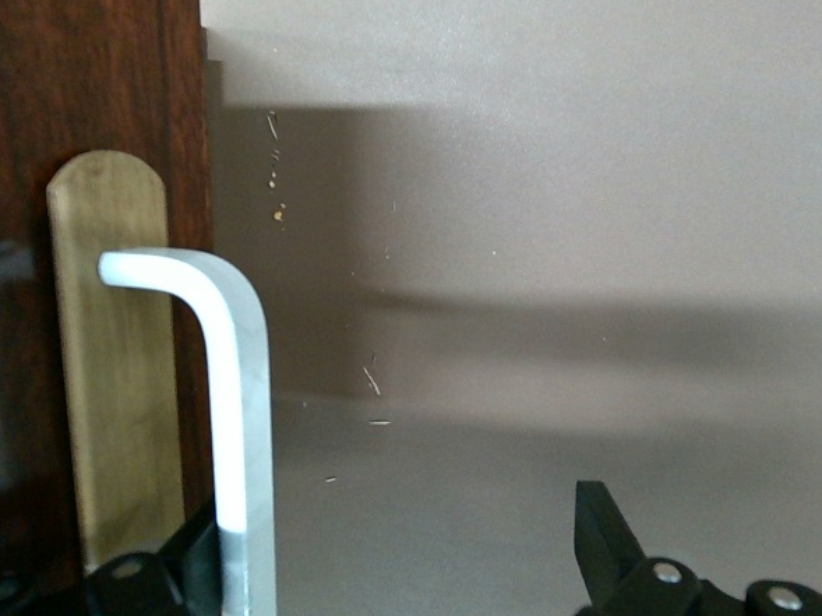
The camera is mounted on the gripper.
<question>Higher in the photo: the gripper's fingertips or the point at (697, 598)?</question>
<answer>the gripper's fingertips</answer>
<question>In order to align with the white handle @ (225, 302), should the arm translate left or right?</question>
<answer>left</answer>
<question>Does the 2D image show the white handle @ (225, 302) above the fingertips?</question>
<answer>yes</answer>
